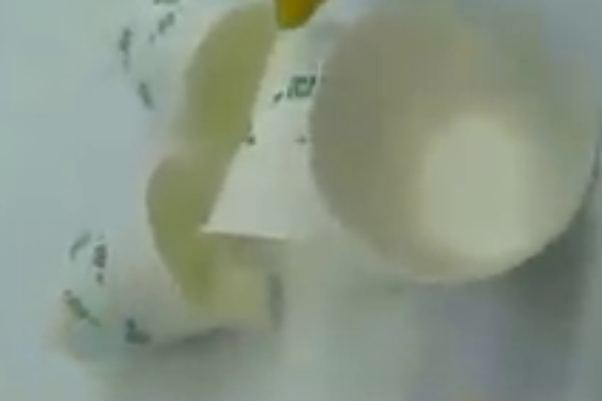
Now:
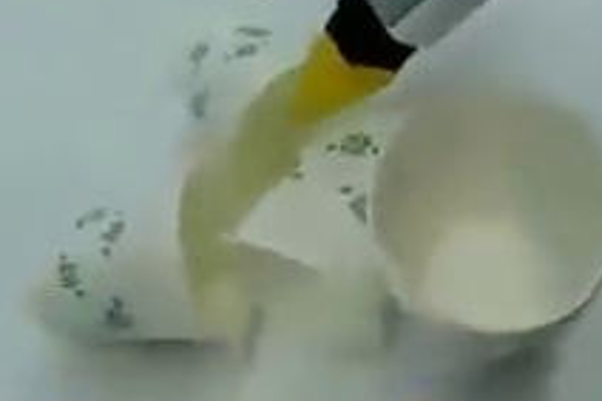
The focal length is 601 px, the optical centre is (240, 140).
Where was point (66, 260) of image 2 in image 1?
[71, 294]
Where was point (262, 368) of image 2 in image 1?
[293, 331]
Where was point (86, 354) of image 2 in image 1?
[130, 366]
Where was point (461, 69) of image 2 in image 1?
out of view
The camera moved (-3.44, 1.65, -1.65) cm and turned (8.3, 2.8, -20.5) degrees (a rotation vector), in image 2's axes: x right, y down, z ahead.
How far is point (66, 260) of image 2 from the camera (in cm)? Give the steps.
Same point in image 1: (71, 294)
Lens distortion: too large to triangulate
Estimated depth ≈ 24.2 cm
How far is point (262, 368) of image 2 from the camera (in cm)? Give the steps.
Same point in image 1: (293, 331)
Lens distortion: too large to triangulate
Estimated depth ≈ 24.6 cm
